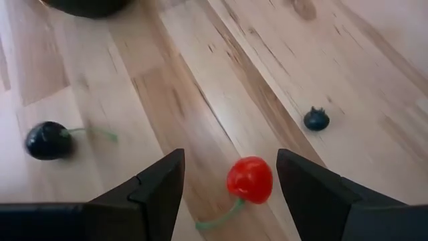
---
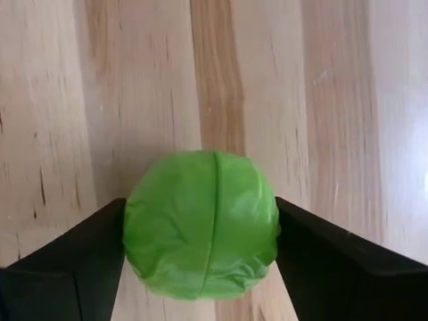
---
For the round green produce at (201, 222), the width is 0.048 metres.
